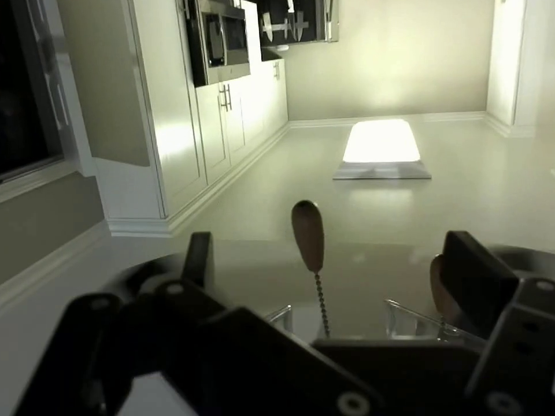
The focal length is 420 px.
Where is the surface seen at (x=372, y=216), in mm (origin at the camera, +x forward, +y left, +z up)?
(2076, -453, -43)

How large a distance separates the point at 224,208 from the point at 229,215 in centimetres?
10.1

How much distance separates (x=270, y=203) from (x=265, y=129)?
1.317 meters

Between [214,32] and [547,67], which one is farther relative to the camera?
[547,67]

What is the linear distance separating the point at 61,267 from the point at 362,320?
1.116 meters

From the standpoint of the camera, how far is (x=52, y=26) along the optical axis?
3.985ft

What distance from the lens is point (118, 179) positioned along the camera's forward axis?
69.88 inches

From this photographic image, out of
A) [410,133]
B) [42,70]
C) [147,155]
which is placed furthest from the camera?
[410,133]

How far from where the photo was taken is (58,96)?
136.5 centimetres

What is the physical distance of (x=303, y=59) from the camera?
4.208m

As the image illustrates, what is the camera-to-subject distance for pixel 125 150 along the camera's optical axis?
1729 millimetres

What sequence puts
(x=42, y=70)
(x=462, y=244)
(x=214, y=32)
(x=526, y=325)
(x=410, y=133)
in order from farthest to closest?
1. (x=410, y=133)
2. (x=214, y=32)
3. (x=42, y=70)
4. (x=462, y=244)
5. (x=526, y=325)

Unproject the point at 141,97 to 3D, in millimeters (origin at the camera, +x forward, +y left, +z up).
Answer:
(1652, 538, 437)

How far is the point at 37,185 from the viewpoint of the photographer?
4.804ft

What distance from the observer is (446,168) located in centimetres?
280.2

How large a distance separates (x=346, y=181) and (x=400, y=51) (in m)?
2.161

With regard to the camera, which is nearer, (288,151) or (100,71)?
(100,71)

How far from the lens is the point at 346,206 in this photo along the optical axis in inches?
87.16

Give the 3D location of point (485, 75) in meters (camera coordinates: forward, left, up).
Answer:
(4.134, -1.959, 1.253)

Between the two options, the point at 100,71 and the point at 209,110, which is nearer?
the point at 100,71

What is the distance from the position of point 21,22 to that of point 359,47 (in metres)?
3.227

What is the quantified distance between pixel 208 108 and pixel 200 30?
0.402 metres

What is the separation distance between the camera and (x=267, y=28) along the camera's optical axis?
3357 mm
